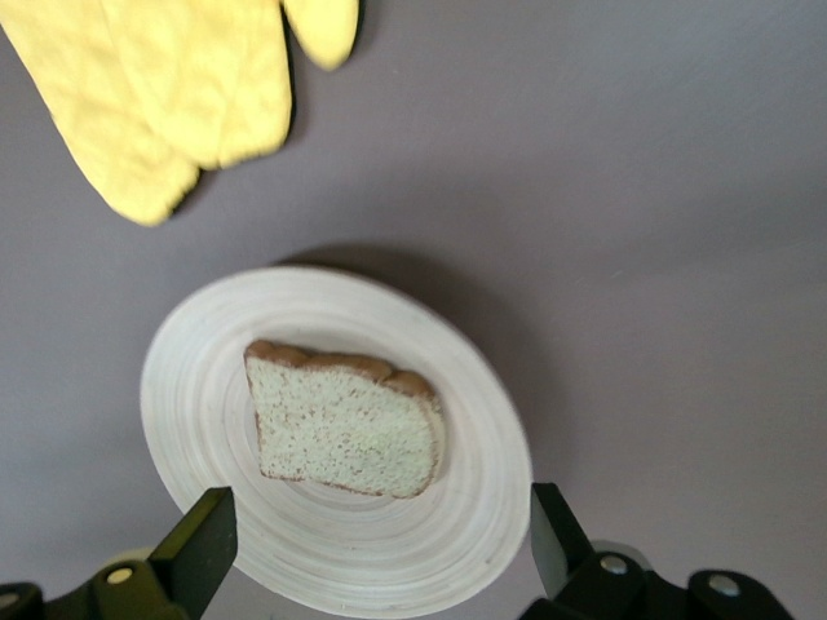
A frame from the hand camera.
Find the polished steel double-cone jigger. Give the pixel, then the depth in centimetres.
I can't answer that: there isn't a polished steel double-cone jigger in the photo.
Locate a plate and estimate the distance from the camera (centimetres).
[194, 388], 37.0 cm
Could you tell me the width of the toast? Tell me briefly.
13.6 cm wide.
